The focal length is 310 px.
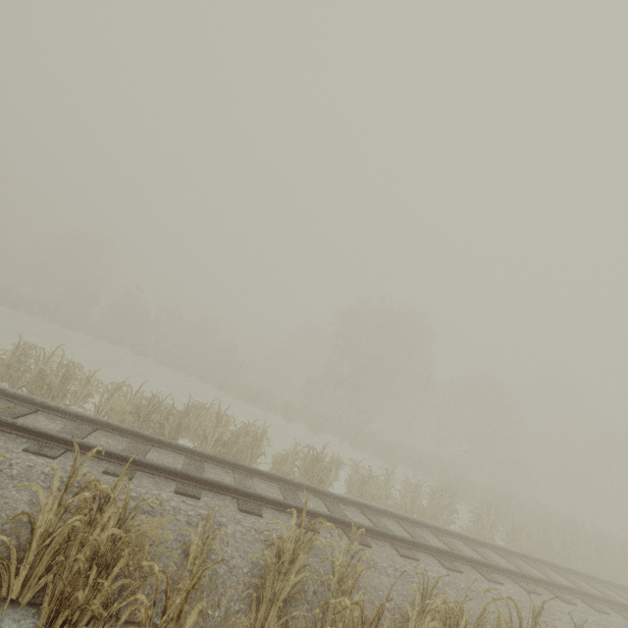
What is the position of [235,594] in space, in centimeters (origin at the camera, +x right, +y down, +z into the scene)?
(-107, 381, 427)

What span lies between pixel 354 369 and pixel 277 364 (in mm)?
22016

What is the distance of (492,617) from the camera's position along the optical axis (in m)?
5.98

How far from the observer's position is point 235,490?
629 centimetres

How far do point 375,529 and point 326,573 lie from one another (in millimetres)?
2188

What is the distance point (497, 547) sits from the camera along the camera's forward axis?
9.70m

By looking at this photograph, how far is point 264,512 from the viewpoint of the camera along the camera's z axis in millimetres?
6215

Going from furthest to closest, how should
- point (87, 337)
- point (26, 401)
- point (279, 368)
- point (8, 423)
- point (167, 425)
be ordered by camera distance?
point (279, 368) > point (87, 337) > point (167, 425) > point (26, 401) > point (8, 423)

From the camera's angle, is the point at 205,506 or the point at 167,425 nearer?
the point at 205,506

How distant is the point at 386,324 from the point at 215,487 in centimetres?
2791

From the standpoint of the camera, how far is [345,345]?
2903 centimetres

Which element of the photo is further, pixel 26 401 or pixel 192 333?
pixel 192 333

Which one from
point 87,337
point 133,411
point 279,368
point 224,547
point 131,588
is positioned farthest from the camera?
point 279,368

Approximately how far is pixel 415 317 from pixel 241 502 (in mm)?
33517

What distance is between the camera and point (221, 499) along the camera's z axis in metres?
6.03

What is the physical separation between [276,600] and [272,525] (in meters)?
1.68

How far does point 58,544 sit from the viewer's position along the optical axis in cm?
350

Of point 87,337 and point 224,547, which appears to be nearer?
point 224,547

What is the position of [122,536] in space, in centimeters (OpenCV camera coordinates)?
(-211, 245, 346)

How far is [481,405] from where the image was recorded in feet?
110

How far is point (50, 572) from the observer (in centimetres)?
346

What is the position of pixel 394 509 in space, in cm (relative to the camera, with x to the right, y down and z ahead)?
(279, 675, 1083)
